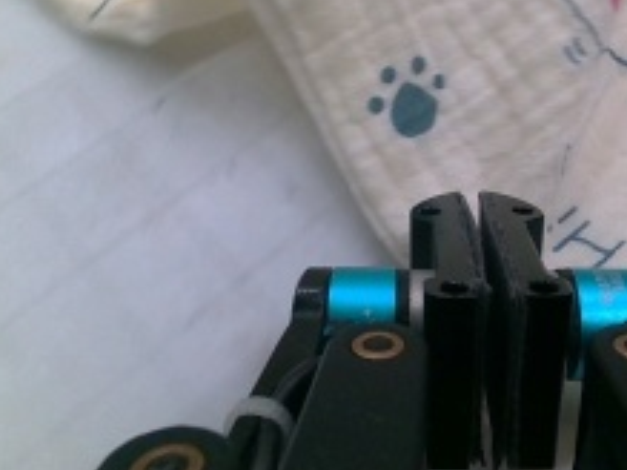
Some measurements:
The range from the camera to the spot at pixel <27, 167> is 0.144 m.
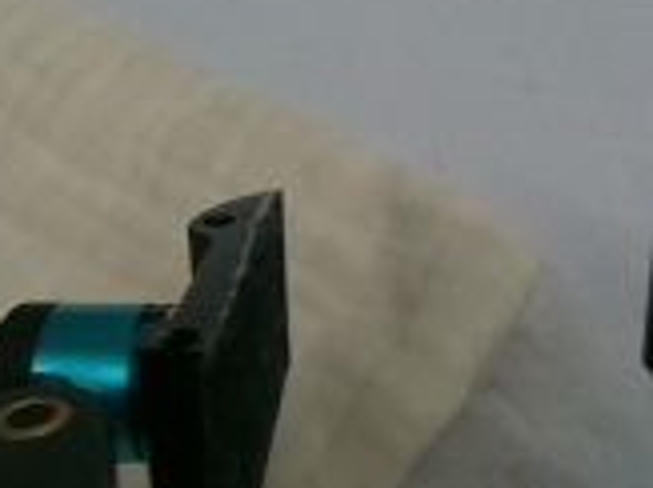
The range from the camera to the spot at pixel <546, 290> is 0.129 m.
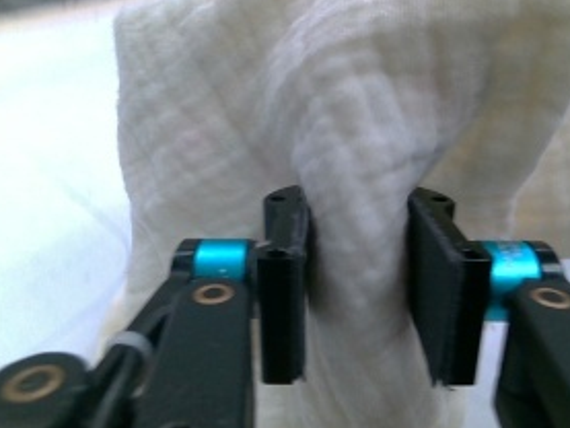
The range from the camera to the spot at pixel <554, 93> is 0.091 m.
